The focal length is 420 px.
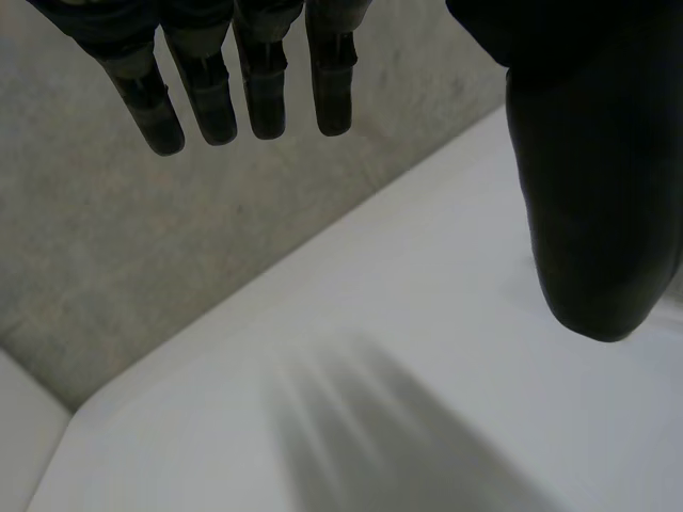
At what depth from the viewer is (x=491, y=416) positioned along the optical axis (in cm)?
21.1

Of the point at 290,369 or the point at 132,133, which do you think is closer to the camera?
the point at 290,369

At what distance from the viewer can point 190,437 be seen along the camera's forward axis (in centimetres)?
34.9

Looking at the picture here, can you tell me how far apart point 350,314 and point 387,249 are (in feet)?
0.37

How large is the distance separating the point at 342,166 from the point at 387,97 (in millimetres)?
135

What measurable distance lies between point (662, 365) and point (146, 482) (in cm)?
35.5

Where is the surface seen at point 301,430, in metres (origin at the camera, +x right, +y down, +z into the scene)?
(-0.028, 0.115, 0.281)

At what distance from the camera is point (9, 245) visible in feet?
1.74

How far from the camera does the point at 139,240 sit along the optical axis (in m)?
0.58

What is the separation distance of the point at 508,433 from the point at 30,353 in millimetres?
621

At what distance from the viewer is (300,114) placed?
2.061 feet

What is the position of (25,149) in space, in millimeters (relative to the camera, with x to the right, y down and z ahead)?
(-397, -137, 519)

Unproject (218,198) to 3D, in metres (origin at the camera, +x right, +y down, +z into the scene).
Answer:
(-0.181, -0.088, 0.610)

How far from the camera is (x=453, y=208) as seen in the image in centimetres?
46.4

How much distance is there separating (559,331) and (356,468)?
0.14m

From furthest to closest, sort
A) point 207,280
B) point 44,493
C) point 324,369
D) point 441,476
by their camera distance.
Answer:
point 207,280, point 44,493, point 324,369, point 441,476

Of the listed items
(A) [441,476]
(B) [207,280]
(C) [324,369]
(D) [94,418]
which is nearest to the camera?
(A) [441,476]

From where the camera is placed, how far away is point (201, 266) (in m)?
0.62

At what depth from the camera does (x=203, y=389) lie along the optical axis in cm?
41.0

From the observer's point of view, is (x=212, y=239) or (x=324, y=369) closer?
(x=324, y=369)

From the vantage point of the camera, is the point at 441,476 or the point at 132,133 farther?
the point at 132,133

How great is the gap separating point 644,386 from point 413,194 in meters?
0.42

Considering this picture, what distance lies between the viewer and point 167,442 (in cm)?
36.3
